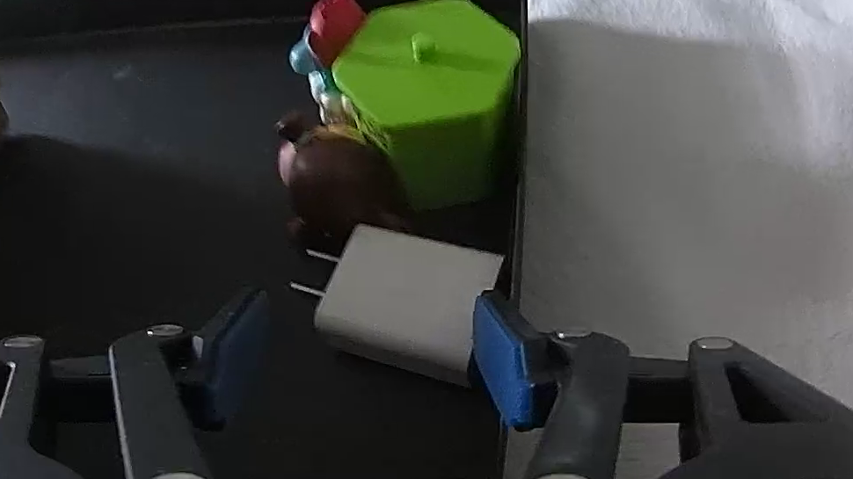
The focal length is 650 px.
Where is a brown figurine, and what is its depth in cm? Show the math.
Pixel: (342, 182)
Edge pixels: (286, 185), (392, 167)
Span in pixels = √((392 - 286)² + (185 - 167)²) = 108 px
True span ≈ 3.3 cm
Distance from the camera = focal length · true span / span in pixels = 650 · 3.3 / 108 = 19.9 cm
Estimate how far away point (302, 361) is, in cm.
18.2
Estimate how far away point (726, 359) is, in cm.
7.9
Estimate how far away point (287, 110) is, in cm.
25.4
